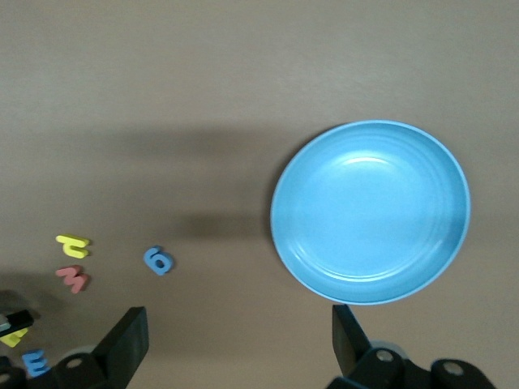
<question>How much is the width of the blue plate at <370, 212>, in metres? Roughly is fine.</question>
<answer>0.20m</answer>
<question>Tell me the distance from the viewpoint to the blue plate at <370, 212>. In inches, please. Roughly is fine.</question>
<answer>13in</answer>
